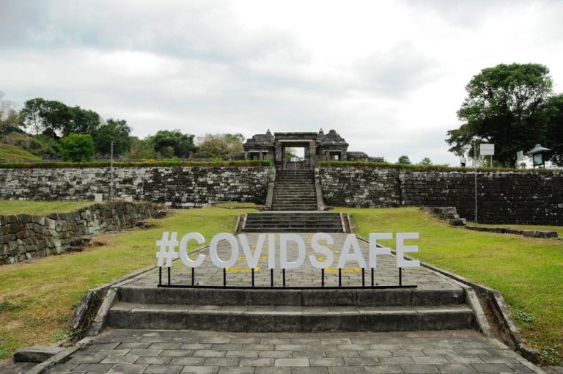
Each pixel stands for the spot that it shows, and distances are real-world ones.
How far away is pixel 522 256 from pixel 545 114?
80.8ft

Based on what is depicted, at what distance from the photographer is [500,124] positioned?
2620cm

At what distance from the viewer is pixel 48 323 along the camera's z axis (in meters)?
3.99

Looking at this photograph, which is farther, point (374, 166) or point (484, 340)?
point (374, 166)

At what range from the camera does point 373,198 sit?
717 inches

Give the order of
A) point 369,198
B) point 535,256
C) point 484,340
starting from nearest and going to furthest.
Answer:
point 484,340
point 535,256
point 369,198

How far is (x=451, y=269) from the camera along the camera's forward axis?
18.4 feet

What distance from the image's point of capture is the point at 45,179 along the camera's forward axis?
20078 millimetres

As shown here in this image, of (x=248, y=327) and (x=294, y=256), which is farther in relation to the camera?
(x=294, y=256)

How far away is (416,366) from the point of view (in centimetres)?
317

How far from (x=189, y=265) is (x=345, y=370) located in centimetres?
237

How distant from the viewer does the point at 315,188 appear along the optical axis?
60.0 ft

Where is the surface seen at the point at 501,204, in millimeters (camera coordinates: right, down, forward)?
(11588, 948, 18016)

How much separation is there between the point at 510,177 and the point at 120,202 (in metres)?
19.3

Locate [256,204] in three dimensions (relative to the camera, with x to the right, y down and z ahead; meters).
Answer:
(-1.30, 0.91, 18.08)

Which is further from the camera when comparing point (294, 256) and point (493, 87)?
point (493, 87)

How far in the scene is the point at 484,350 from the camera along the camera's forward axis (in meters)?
3.48

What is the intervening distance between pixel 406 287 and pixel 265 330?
1.91 m

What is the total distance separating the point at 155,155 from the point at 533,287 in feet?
145

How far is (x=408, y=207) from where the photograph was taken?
52.3 feet

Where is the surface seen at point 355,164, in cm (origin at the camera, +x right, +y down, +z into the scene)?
(421, -126, 1930)

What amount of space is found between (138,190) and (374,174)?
1333 centimetres

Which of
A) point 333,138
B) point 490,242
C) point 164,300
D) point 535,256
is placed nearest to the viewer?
point 164,300
